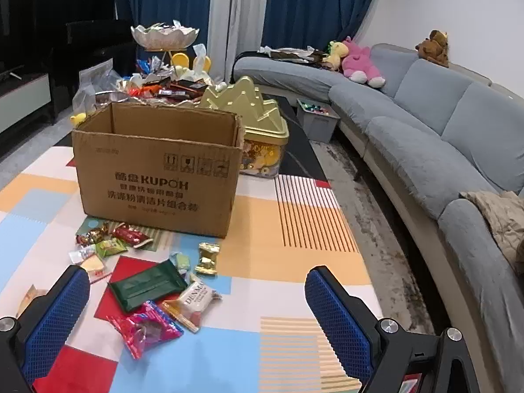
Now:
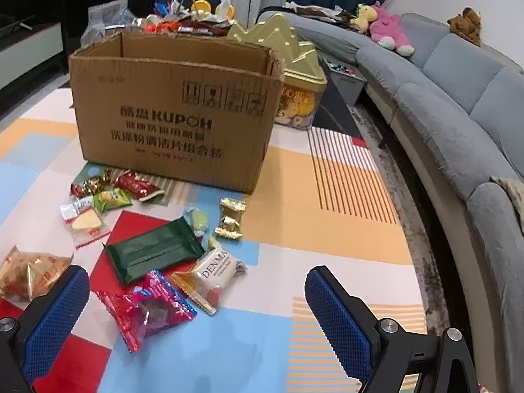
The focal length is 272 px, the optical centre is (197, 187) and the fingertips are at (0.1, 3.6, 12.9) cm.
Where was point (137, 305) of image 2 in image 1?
[137, 325]
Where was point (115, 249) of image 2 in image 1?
[116, 286]
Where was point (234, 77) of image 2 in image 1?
[203, 149]
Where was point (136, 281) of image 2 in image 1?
[135, 309]
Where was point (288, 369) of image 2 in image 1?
[260, 372]
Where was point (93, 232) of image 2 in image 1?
[97, 273]
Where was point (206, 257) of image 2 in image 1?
[188, 288]
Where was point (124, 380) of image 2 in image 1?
[129, 385]
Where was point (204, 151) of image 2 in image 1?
[184, 206]
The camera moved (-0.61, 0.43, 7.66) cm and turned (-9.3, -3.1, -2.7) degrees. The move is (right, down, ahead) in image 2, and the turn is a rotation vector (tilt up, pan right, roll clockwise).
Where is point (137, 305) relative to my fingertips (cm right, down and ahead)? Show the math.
Same point in image 1: (137, 325)
Lens distortion: too large to triangulate
Estimated depth ≈ 18.9 cm
Right of the camera ≈ -4.6 cm
Down from the camera ≈ 9.0 cm
From the fingertips = (right, down, depth) - fingertips = (-4.6, 9.0, 18.9) - (0.1, 3.6, 12.9) = (-4.7, 5.4, 6.0) cm
Would the fingertips close on that exact spot? no
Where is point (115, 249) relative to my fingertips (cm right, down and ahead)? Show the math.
Same point in image 1: (116, 286)
Lens distortion: too large to triangulate
Estimated depth ≈ 25.5 cm
Right of the camera ≈ -8.2 cm
Down from the camera ≈ 6.1 cm
From the fingertips = (right, down, depth) - fingertips = (-8.2, 6.1, 25.5) - (0.1, 3.6, 12.9) = (-8.3, 2.5, 12.6) cm
Would the fingertips close on that exact spot? no
